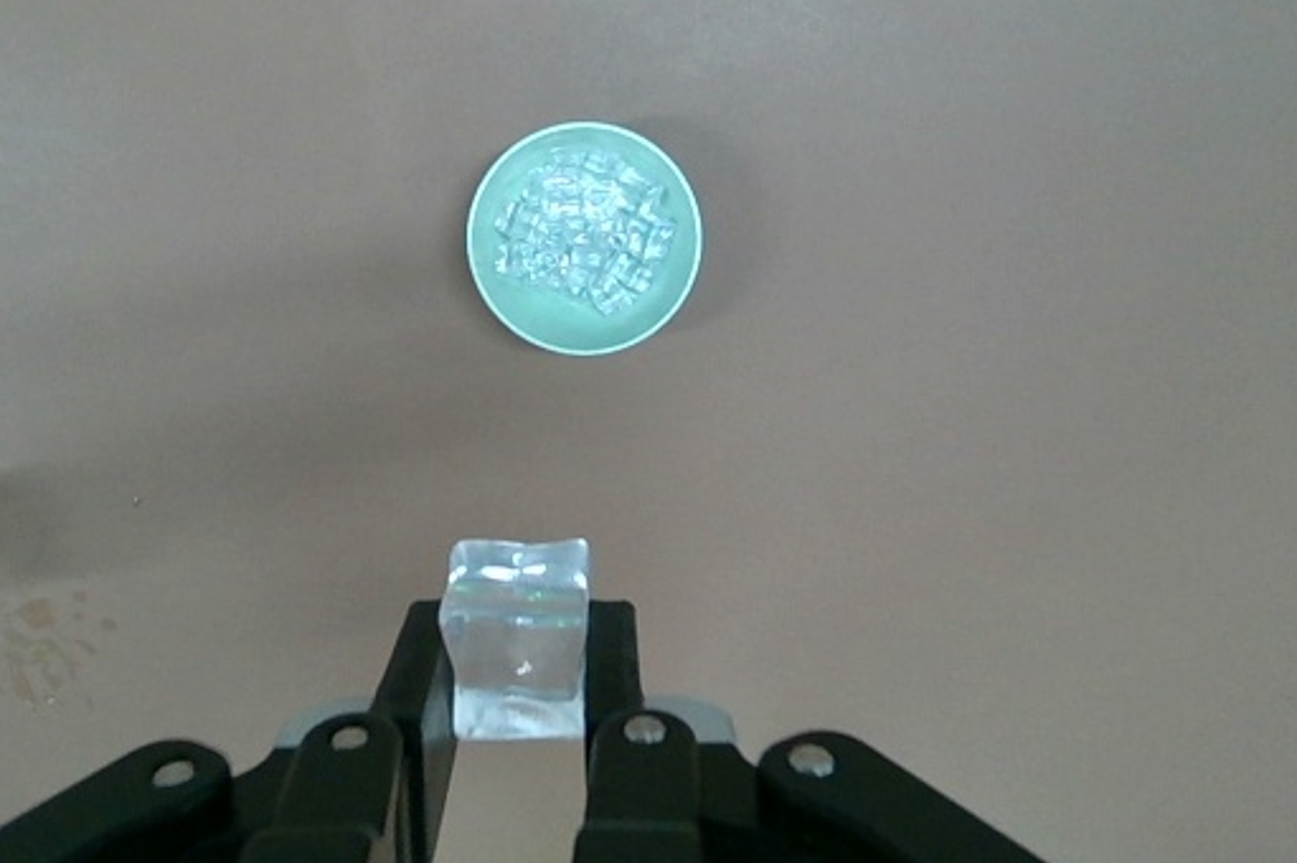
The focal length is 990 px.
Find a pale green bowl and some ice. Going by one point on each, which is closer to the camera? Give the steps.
Pale green bowl: at (564, 326), depth ~ 59.4 cm
Ice: at (513, 618), depth ~ 14.6 cm
Compare the depths: 14.6 < 59.4
Answer: ice
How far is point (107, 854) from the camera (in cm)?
9.7
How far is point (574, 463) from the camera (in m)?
0.64
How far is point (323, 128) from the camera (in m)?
0.60
